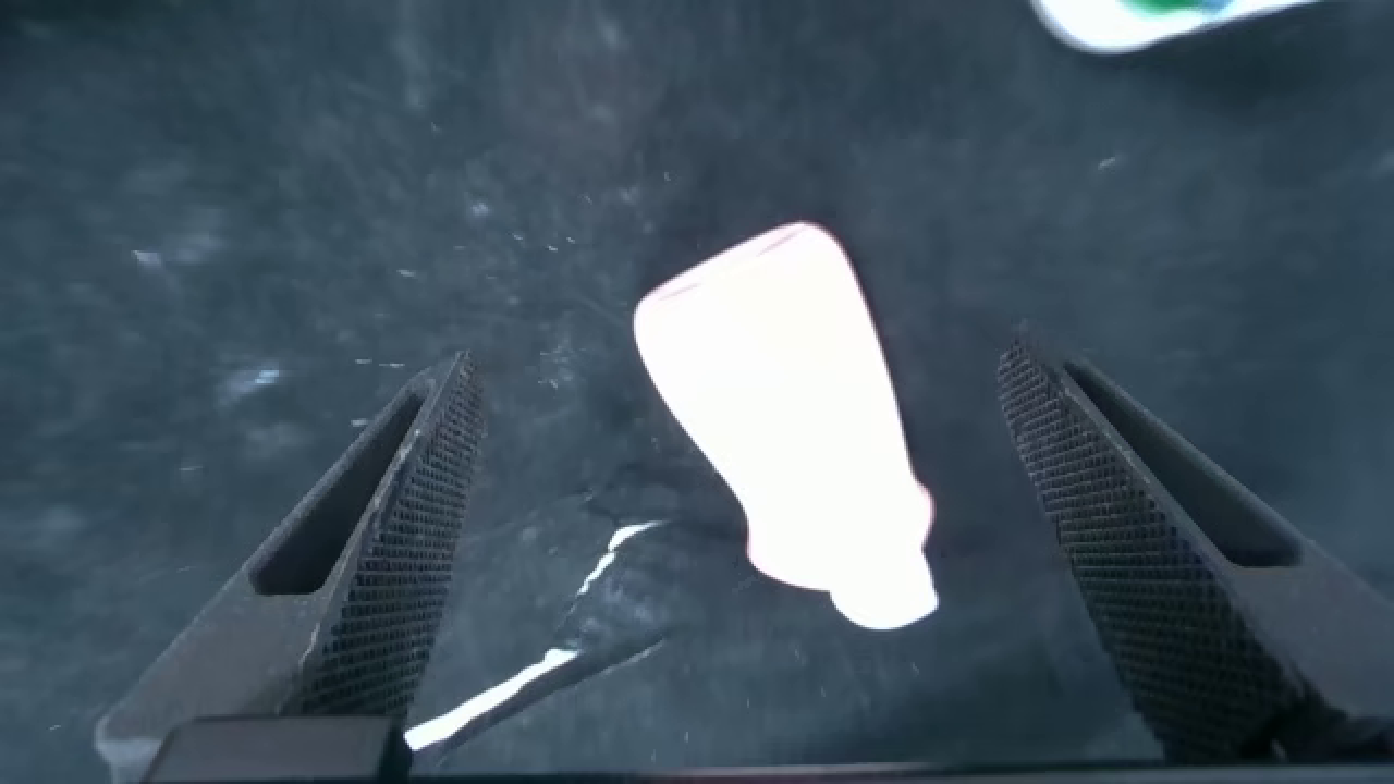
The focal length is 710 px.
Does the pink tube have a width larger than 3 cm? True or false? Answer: true
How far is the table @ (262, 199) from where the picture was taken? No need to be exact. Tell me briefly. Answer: The table appears at a camera distance of 16 cm.
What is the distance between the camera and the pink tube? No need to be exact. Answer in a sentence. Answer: The camera is separated from the pink tube by 17 cm.
